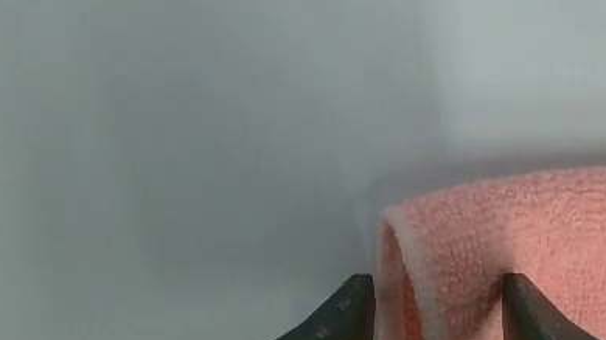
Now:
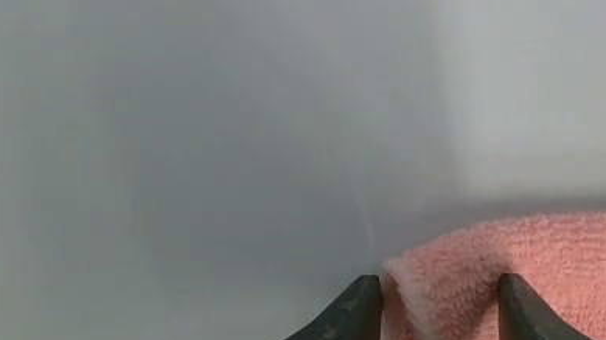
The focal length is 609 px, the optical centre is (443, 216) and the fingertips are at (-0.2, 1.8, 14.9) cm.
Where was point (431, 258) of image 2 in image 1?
[430, 207]
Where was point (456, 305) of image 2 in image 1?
[453, 254]
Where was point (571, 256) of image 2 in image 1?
[579, 207]
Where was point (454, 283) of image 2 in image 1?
[453, 231]
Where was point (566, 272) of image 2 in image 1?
[576, 224]
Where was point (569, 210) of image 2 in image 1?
[570, 164]
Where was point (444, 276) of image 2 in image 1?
[442, 224]
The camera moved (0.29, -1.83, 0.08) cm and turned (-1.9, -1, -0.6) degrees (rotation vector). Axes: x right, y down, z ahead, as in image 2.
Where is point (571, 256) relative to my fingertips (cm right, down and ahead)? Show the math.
Same point in image 1: (579, 207)
Lens distortion: small
Without the rotation = (579, 207) rotated by (1.9, 1, 0.6) degrees = (591, 188)
Disparity in y = 188 - 256 = -68 px
Pixels from centre = 188 - 216 = -28 px
Depth = (focal length * move down - pixels from centre * move ahead) / disparity = (609 * (-1.83) - (-28) * 0.08) / (-68) = (-1114.47 - (-2.24)) / (-68) = -1112.23 / (-68) = 16.4 cm
Right of the camera = (x - centre x) * depth / focal length = (571 - 443) * 16.4 / 609 = 3.4 cm
Down from the camera = (y - centre y) * depth / focal length = (256 - 216) * 16.4 / 609 = 1.1 cm
From the fingertips = (right, down, depth) - fingertips = (3.4, 1.1, 16.4) - (-0.2, 1.8, 14.9) = (3.6, -0.7, 1.5) cm
Is that point where the fingertips would close? maybe
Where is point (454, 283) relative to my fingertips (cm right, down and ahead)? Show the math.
Same point in image 1: (453, 231)
Lens distortion: small
Without the rotation = (453, 231) rotated by (1.9, 1, 0.6) degrees = (464, 211)
Disparity in y = 211 - 283 = -72 px
Pixels from centre = 211 - 216 = -5 px
Depth = (focal length * move down - pixels from centre * move ahead) / disparity = (609 * (-1.83) - (-5) * 0.08) / (-72) = (-1114.47 - (-0.4)) / (-72) = -1114.07 / (-72) = 15.5 cm
Right of the camera = (x - centre x) * depth / focal length = (454 - 443) * 15.5 / 609 = 0.3 cm
Down from the camera = (y - centre y) * depth / focal length = (283 - 216) * 15.5 / 609 = 1.7 cm
From the fingertips = (right, down, depth) - fingertips = (0.3, 1.7, 15.5) - (-0.2, 1.8, 14.9) = (0.5, -0.1, 0.6) cm
Is that point where the fingertips would close? yes
